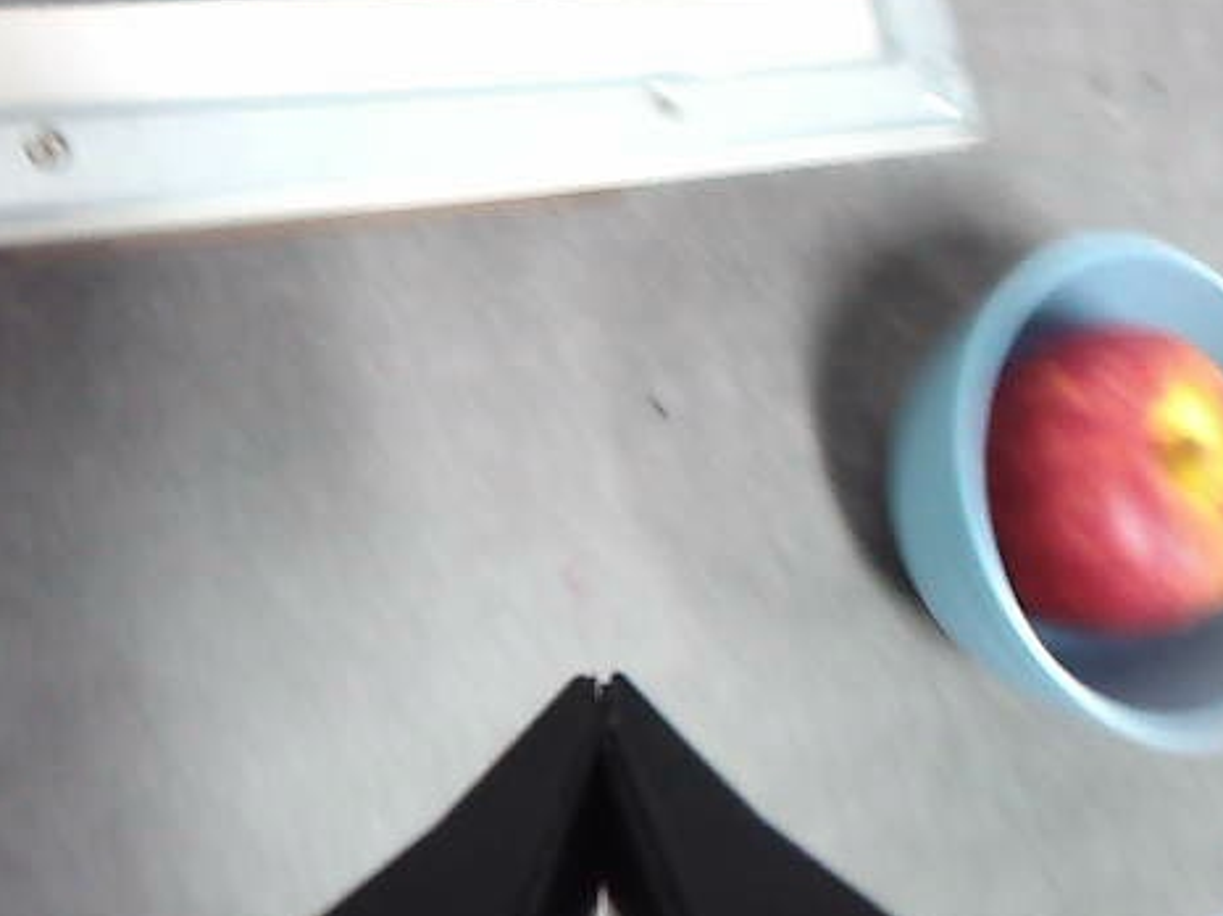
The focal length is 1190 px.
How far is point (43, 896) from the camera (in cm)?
22.4
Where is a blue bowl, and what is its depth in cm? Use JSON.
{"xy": [1200, 688], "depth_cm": 28.4}
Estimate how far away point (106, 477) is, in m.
0.24
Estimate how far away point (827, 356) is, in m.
0.32
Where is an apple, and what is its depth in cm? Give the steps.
Location: (1137, 477)
Edge pixels: (1136, 327), (1136, 633)
Apparent span = 633 − 327 = 306 px
Actual span ≈ 7.3 cm
Depth = focal length × actual span / apparent span = 1190 × 7.3 / 306 = 28.4 cm
